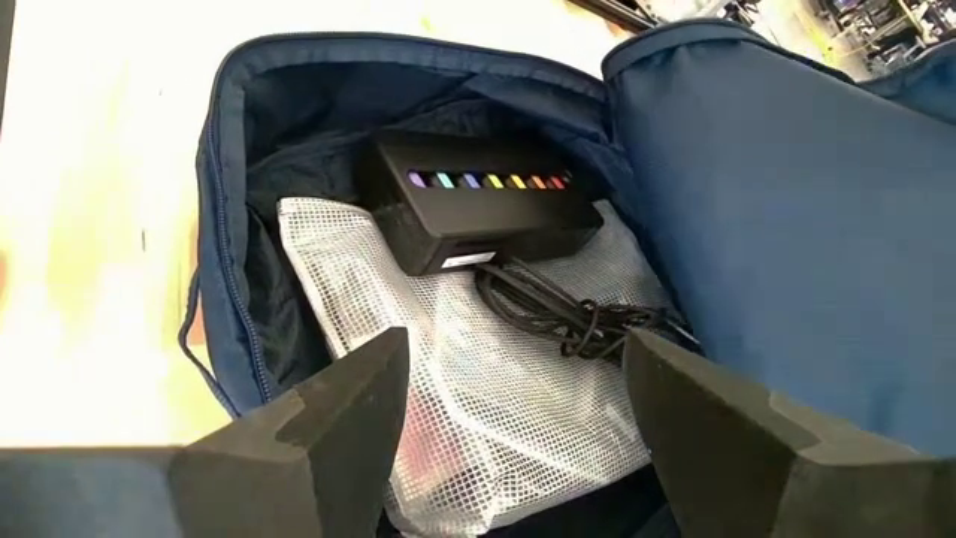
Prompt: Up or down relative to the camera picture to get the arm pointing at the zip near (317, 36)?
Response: up

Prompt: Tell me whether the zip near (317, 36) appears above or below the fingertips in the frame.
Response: above

